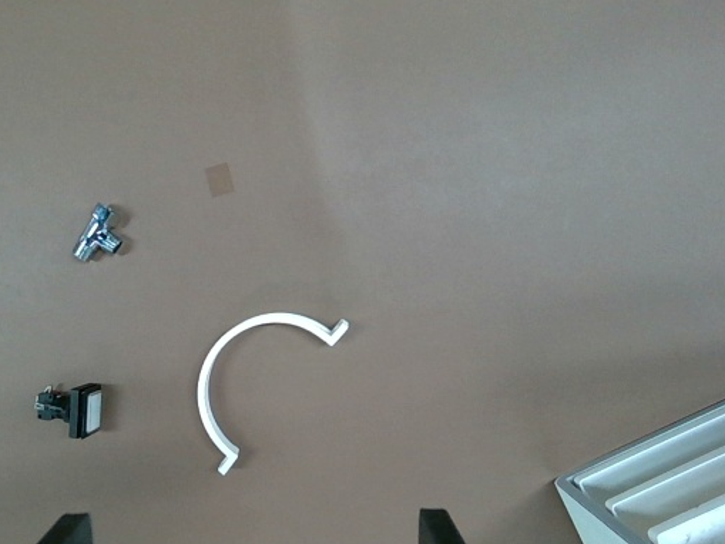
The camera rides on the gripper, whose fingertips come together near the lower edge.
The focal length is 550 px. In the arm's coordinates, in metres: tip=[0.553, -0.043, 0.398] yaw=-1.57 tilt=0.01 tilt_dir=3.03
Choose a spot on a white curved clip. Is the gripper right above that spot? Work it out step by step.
White curved clip: pixel (275, 318)
Where the gripper would land: (284, 335)
Error right in the image ≈ -0.008 m
Error up in the image ≈ 0.018 m
Image right, in the arm's axes = (cos(yaw), sin(yaw)) = (cos(-1.57), sin(-1.57)) = (0.001, -1.000)
Image up, in the arm's axes = (-sin(yaw), cos(yaw)) = (1.000, 0.001)
Move = error right × image right + error up × image up = -0.008 × (0.001, -1.000) + 0.018 × (1.000, 0.001) = (0.018, 0.008) m
Goal = tip + move = (0.553, -0.043) + (0.018, 0.008) = (0.571, -0.035) m
Length of the move = √(0.018² + 0.008²) = 0.01970 m
Lined up (within 0.02 m)? 0.01970 < 0.02, so yes
